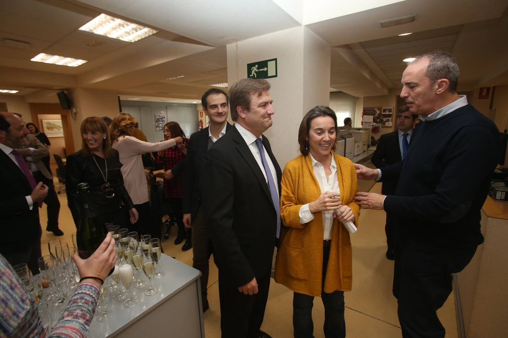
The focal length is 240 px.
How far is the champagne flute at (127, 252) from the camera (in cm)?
136.6
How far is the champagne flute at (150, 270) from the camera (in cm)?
128.3
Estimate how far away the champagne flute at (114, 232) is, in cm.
155.0
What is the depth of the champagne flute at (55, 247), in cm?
138.0
